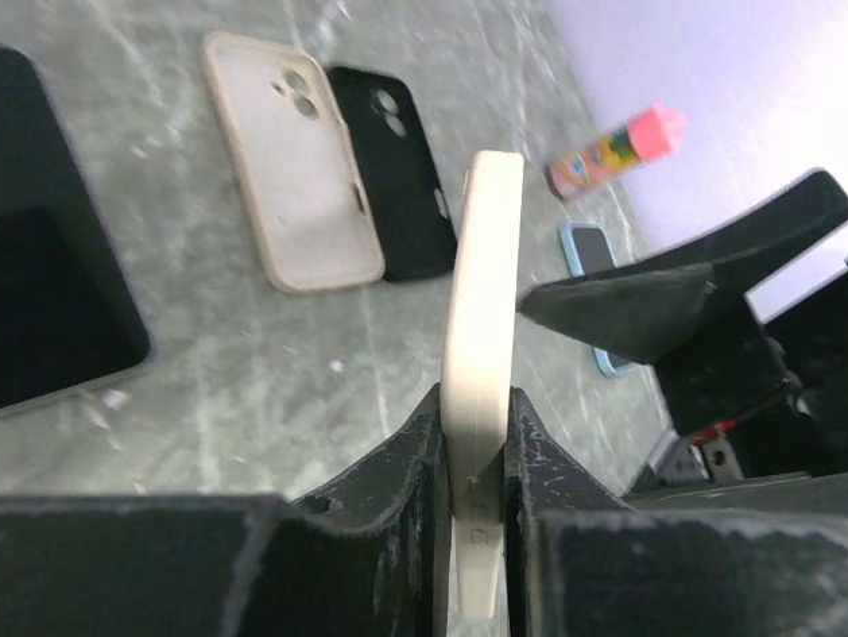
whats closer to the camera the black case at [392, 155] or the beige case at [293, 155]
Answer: beige case
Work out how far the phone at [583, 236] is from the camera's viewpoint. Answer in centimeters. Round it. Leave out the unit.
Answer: 58
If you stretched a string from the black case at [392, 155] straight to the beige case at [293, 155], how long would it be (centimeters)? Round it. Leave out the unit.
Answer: 8
